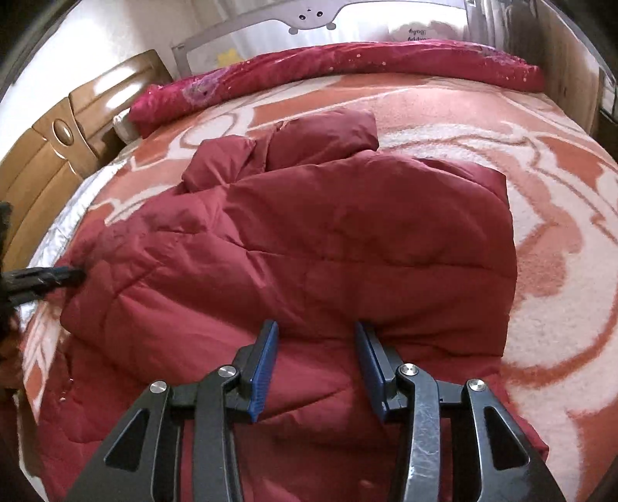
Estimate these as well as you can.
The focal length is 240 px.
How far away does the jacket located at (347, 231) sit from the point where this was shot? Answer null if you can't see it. 11.9 centimeters
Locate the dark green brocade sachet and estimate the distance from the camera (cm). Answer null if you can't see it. null
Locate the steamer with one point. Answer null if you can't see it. null
